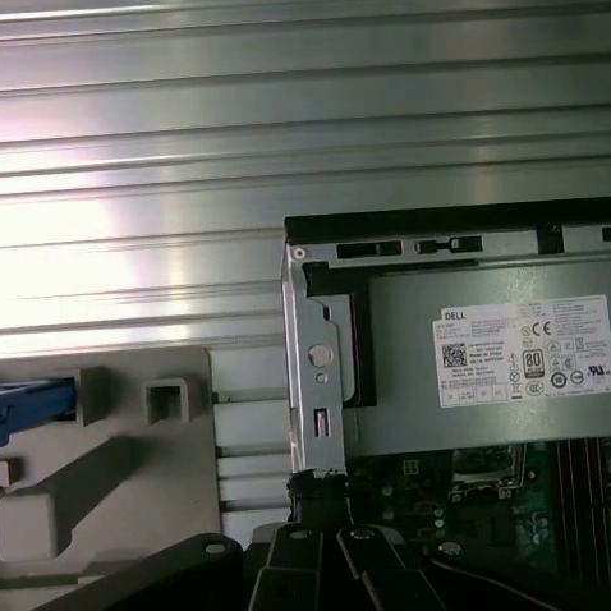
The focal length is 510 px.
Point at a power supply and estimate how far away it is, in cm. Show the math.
Location: (487, 368)
Edge pixels: (485, 262), (500, 443)
Apparent span = sqrt((500 - 485)^2 + (443 - 262)^2) = 182 px
True span ≈ 7.8 cm
Distance = focal length * true span / apparent span = 510 * 7.8 / 182 = 21.9 cm
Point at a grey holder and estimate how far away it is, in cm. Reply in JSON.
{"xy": [91, 509], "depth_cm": 28.5}
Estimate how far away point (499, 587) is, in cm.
9.3
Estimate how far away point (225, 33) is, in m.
0.38
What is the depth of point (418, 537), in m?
0.35
